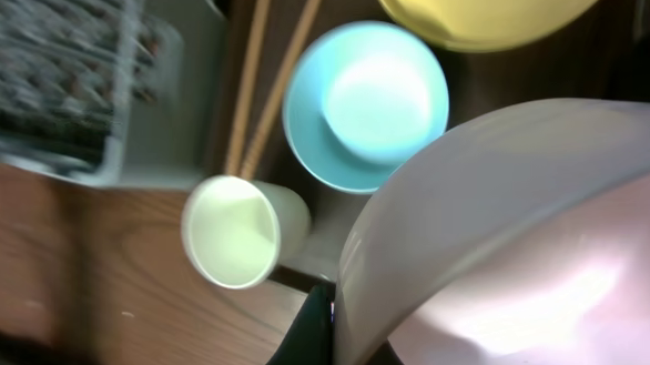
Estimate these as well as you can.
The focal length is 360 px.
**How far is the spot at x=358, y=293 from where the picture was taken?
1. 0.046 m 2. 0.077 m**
2. 0.077 m

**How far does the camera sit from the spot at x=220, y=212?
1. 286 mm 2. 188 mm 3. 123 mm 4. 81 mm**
1. 286 mm

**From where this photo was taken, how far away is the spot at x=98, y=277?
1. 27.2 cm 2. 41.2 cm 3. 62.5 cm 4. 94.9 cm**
2. 41.2 cm

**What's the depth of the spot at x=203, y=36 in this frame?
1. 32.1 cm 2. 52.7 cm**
1. 32.1 cm

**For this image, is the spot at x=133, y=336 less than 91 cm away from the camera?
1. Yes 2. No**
1. Yes

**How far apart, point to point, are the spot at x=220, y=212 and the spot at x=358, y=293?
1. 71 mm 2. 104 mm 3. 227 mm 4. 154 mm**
3. 227 mm

